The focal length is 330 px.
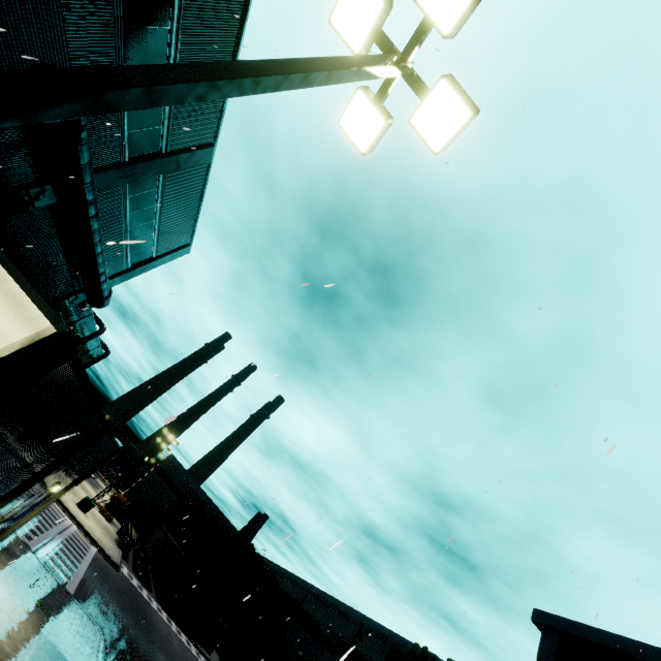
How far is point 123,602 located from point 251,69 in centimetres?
3236

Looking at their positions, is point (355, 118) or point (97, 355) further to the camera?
point (97, 355)

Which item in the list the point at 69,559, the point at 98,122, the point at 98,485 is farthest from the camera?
the point at 98,485

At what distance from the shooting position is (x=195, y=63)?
2.49m

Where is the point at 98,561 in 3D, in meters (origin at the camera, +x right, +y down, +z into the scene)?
(-17.82, 17.74, 25.41)

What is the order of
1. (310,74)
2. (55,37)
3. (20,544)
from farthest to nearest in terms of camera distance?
(20,544)
(55,37)
(310,74)

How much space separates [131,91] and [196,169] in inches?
635

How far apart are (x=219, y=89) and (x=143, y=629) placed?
31.9 meters

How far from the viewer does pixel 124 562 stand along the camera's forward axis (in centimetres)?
3350

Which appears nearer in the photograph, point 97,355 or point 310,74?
point 310,74

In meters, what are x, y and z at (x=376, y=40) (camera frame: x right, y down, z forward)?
(0.62, -3.93, 4.48)

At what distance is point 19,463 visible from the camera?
663cm

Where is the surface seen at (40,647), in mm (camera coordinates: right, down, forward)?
(-9300, 10162, 10609)

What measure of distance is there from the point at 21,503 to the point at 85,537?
21.8 meters

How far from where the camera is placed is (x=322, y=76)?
3.40 m

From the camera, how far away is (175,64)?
238cm

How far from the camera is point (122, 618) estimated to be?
67.2ft

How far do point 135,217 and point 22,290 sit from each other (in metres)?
15.6

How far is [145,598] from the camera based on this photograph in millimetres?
29531

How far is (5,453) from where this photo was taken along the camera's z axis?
18.4ft

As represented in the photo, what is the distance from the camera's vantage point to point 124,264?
61.1 feet

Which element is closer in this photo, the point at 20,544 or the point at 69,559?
the point at 20,544

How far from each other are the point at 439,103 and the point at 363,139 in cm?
129
